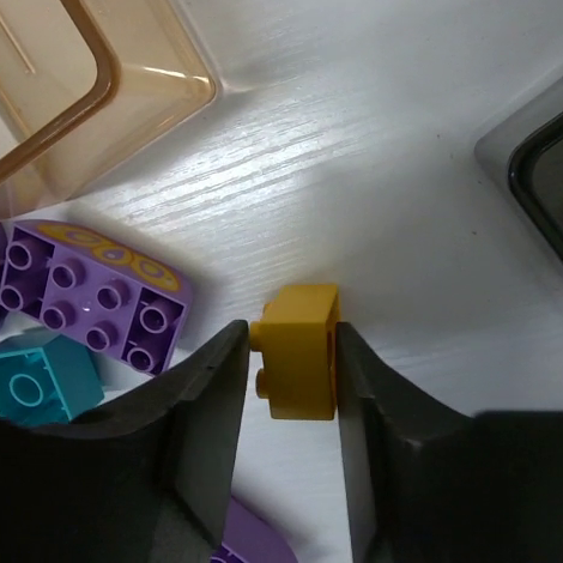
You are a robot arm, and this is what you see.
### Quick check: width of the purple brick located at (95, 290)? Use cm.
Around 3.5cm.

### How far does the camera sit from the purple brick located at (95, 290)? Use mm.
Around 146mm.

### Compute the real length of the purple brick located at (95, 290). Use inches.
Around 2.4in.

